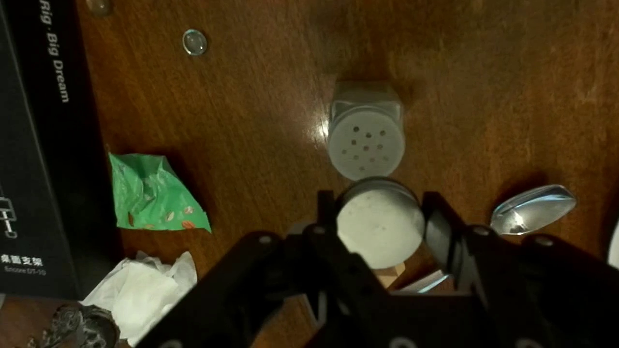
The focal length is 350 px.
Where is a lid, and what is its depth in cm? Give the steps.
Position in the image: (380, 226)
Edge pixels: (345, 193), (416, 250)
Size in the image = √((416 - 345)² + (250 - 193)²) = 91 px
Actual size ≈ 4.3 cm
Depth = focal length · actual size / size in the image = 350 · 4.3 / 91 = 16.5 cm
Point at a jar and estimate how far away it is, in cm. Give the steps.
Position in the image: (366, 137)
Edge pixels: (328, 130), (403, 130)
Size in the image = 403 - 328 = 75 px
Actual size ≈ 3.8 cm
Depth = focal length · actual size / size in the image = 350 · 3.8 / 75 = 17.7 cm
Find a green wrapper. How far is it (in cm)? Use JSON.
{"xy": [155, 195], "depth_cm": 29.7}
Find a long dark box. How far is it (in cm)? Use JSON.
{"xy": [53, 155], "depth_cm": 26.2}
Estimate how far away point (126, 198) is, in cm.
31.0
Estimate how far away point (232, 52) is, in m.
0.273
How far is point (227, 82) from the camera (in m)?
0.283
